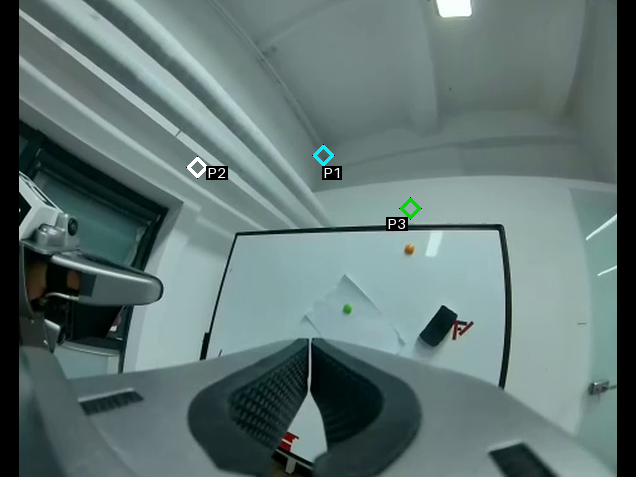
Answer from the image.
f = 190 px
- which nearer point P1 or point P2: point P2
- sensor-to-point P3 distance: 1.44m
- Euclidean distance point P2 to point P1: 1.59m
